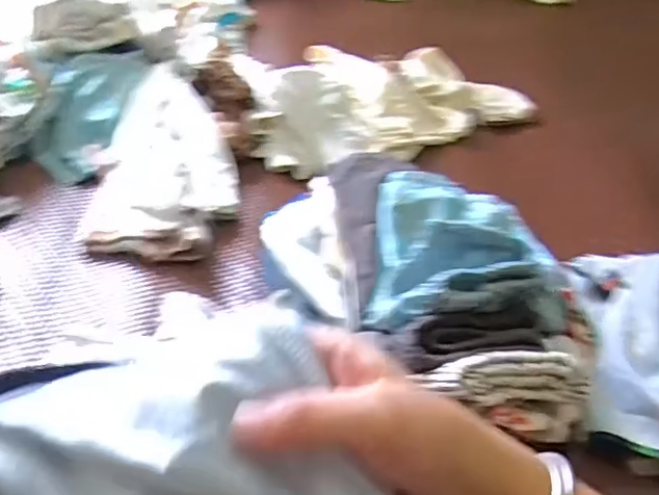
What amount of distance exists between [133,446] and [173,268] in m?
0.37

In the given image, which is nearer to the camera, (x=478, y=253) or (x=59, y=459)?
(x=59, y=459)

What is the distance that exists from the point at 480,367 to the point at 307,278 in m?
0.20

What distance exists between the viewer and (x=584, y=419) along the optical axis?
19.19 inches

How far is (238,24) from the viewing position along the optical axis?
0.99 metres

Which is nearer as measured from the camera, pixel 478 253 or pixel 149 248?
pixel 478 253

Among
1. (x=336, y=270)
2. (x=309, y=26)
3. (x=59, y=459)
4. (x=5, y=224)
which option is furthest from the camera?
(x=309, y=26)

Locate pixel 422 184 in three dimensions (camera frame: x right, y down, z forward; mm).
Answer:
(87, -59, 577)

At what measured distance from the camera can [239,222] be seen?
654 millimetres

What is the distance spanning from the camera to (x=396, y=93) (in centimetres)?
81.4

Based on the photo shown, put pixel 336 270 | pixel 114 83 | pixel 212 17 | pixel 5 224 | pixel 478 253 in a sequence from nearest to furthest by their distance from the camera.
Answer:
pixel 478 253 < pixel 336 270 < pixel 5 224 < pixel 114 83 < pixel 212 17

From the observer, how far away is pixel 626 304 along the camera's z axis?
54.1cm

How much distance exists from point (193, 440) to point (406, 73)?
0.70m

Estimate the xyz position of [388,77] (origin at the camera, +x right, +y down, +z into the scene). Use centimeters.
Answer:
(7.9, -22.8, 82.3)

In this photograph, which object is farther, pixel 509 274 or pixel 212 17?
pixel 212 17

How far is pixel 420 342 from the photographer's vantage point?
40.3 cm

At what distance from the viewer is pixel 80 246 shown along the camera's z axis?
0.60m

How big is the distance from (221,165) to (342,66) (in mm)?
260

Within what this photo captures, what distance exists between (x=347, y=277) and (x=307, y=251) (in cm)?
4.9

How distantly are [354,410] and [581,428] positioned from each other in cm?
32.3

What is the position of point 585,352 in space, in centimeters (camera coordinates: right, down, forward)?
(23.0, 9.4, 55.1)

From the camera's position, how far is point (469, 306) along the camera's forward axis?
0.41 metres

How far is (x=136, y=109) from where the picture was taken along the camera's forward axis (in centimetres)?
73.3
